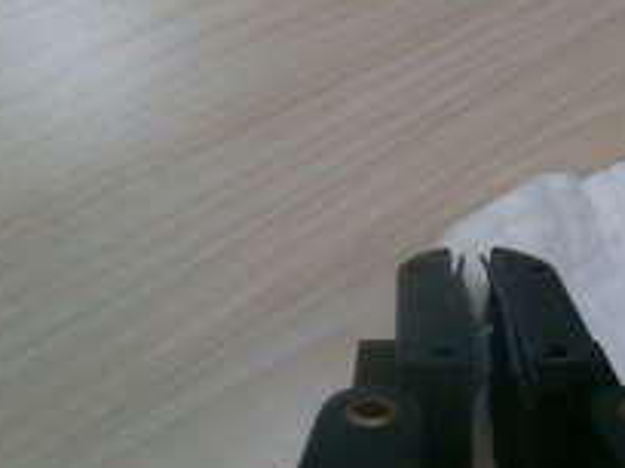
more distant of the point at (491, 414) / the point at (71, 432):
point at (71, 432)
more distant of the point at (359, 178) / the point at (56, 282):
point at (359, 178)
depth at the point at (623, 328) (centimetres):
14
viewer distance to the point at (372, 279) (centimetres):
16
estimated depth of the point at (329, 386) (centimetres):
14
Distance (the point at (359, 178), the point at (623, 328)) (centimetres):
8
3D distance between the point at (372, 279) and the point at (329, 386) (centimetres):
3
